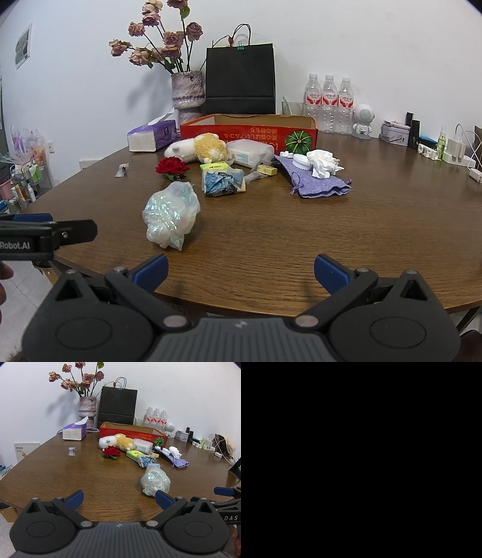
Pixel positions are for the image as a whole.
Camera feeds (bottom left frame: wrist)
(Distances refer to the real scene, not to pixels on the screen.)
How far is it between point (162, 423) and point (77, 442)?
0.683 meters

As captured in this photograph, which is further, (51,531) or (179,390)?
(179,390)

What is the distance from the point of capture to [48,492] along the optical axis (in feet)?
0.657

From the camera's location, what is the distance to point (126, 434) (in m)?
0.498

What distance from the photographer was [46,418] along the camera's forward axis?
2.576ft

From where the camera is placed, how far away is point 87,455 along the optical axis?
1.248 feet

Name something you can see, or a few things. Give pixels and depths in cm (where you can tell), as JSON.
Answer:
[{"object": "red cardboard box", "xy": [128, 435]}, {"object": "blue-filled bag", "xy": [147, 460]}, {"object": "green packet", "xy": [134, 454], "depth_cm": 37.7}, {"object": "plush sheep", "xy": [117, 442], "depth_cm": 43.2}, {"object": "shiny iridescent bag", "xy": [155, 480], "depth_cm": 21.6}, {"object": "small wrapper", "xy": [71, 451], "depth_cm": 37.1}]

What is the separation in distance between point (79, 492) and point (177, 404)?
1048 mm

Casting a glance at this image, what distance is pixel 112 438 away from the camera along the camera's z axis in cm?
42.7

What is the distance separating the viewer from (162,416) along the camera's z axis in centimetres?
82.7

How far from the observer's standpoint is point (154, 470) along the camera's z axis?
230 millimetres

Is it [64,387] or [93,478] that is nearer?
[93,478]

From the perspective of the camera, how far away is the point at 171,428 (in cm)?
83.9

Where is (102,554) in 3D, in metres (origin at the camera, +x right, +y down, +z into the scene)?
(-0.007, 0.039, 0.036)

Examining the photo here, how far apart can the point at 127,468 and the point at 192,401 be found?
1.012 metres

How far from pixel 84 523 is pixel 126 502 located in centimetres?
16.3

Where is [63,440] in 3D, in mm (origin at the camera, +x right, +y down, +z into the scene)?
(-276, -108, 492)
